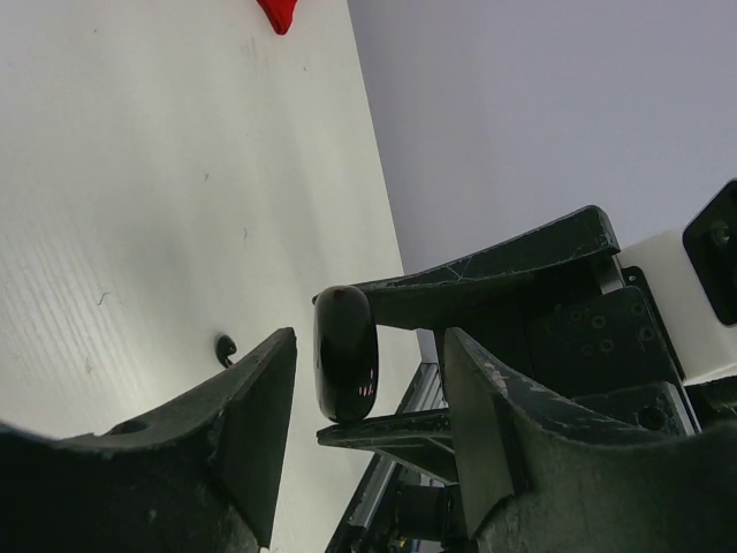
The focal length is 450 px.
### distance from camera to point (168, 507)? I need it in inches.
2.3 in

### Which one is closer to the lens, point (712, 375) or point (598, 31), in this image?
point (712, 375)

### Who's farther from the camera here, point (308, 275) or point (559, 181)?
point (559, 181)

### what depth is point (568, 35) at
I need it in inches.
23.7 in

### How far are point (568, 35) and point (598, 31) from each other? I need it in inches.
1.4 in

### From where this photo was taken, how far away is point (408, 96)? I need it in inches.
27.6 in

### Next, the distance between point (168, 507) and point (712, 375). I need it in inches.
7.5 in

